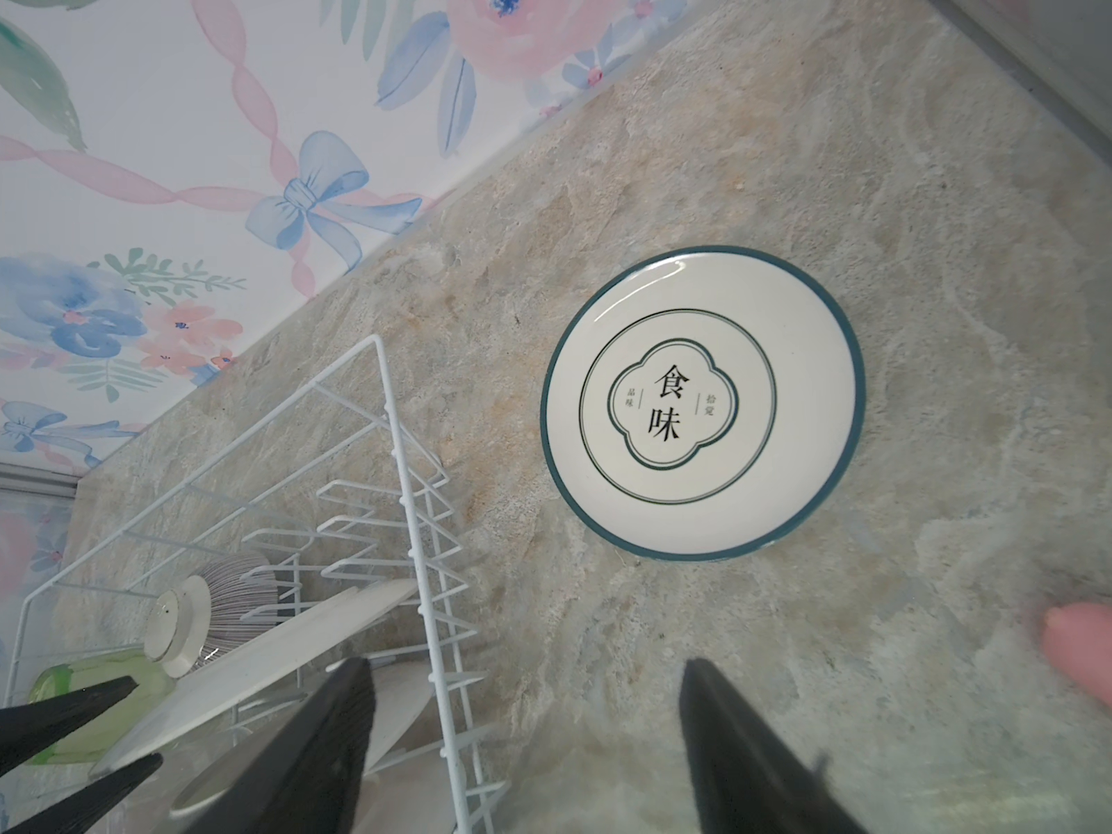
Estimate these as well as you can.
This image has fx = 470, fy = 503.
(1) Tell me if the white dark-rimmed printed plate is wider than 3 inches.
Solution: Yes.
(2) i need the depth for the white dark-rimmed printed plate
In inches, please.
Solution: Its depth is about 11.1 inches.
